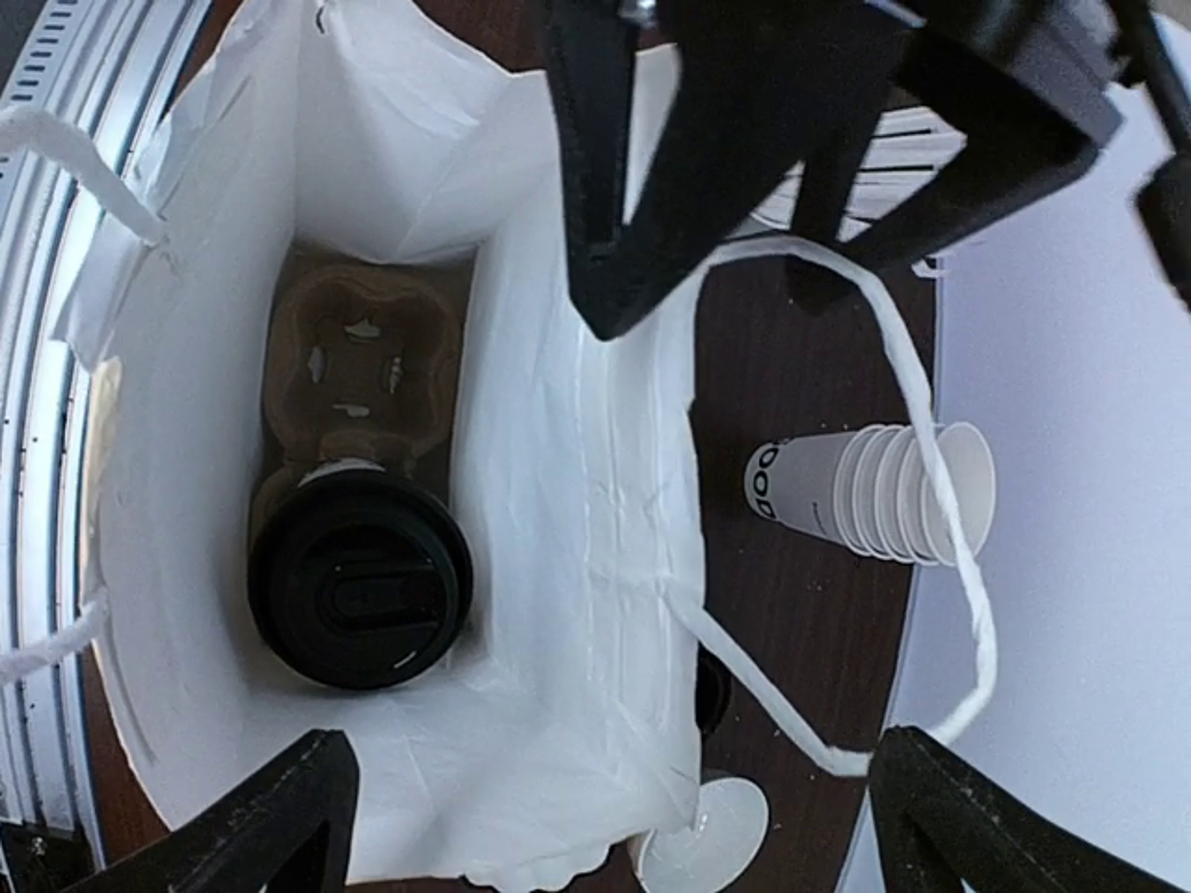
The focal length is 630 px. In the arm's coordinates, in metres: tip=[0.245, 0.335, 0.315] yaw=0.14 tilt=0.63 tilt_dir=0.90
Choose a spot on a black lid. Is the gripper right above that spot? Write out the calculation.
Black lid: pixel (361, 562)
Spot straight below the gripper: (427, 596)
Offset right in the picture: about -0.023 m
Offset up in the picture: about 0.014 m
Picture right, in the arm's axes = (cos(yaw), sin(yaw)) = (cos(0.14), sin(0.14)) = (0.990, 0.140)
Picture up, in the arm's axes = (-sin(yaw), cos(yaw)) = (-0.140, 0.990)
Move = offset right * picture right + offset up * picture up = -0.023 * (0.990, 0.140) + 0.014 * (-0.140, 0.990) = (-0.025, 0.011) m
Goal = tip + move = (0.245, 0.335) + (-0.025, 0.011) = (0.220, 0.346) m
Distance to move = sqrt((-0.025)^2 + 0.011^2) = 0.027 m
Lined up (within 0.02 m)? 0.027 >= 0.02, so no
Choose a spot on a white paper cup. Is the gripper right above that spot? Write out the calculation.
White paper cup: pixel (700, 856)
Spot straight below the gripper: (427, 596)
Offset right in the picture: about 0.217 m
Offset up in the picture: about -0.278 m
Picture right, in the arm's axes = (cos(yaw), sin(yaw)) = (cos(0.14), sin(0.14)) = (0.990, 0.140)
Picture up, in the arm's axes = (-sin(yaw), cos(yaw)) = (-0.140, 0.990)
Move = offset right * picture right + offset up * picture up = 0.217 * (0.990, 0.140) + (-0.278) * (-0.140, 0.990) = (0.254, -0.245) m
Goal = tip + move = (0.245, 0.335) + (0.254, -0.245) = (0.499, 0.090) m
Distance to move = sqrt(0.254^2 + (-0.245)^2) = 0.353 m
Lined up (within 0.02 m)? 0.353 >= 0.02, so no
